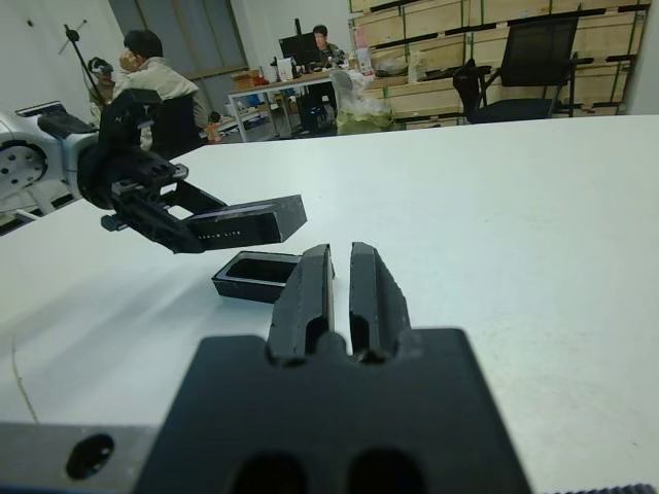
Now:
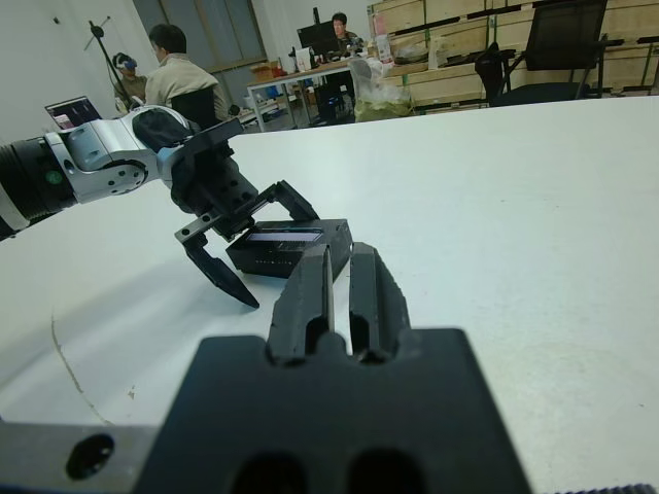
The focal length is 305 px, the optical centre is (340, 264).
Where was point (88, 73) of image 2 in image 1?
[62, 77]
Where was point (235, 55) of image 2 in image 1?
[215, 62]
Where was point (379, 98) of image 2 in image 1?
[360, 109]
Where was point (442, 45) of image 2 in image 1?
[421, 60]
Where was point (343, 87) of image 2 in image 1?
[325, 98]
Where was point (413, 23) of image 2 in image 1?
[393, 37]
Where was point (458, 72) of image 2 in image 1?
[437, 86]
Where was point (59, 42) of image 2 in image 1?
[33, 45]
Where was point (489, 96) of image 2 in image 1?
[466, 110]
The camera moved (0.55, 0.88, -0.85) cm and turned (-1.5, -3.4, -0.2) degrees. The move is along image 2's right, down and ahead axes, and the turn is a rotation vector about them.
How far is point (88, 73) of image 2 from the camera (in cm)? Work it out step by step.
Match in image 1: (62, 77)
Lens distortion: too large to triangulate
Depth ~ 313.3 cm
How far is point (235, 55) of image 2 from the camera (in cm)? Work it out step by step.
Match in image 1: (215, 62)
Lens distortion: small
Without the rotation = (215, 62) rotated by (1.5, 3.4, 0.2) degrees = (234, 55)
Parallax in x = 234 - 235 = -1 px, too small to triangulate
Depth ~ 445.6 cm
